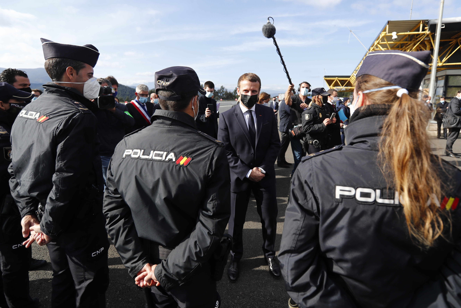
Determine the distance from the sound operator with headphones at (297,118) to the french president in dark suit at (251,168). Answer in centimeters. about 266.6 centimeters
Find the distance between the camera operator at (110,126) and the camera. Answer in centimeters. about 349.9 centimeters
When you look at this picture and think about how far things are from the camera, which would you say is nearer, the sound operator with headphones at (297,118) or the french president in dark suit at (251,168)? the french president in dark suit
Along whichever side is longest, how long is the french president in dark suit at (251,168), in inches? about 67.1 inches
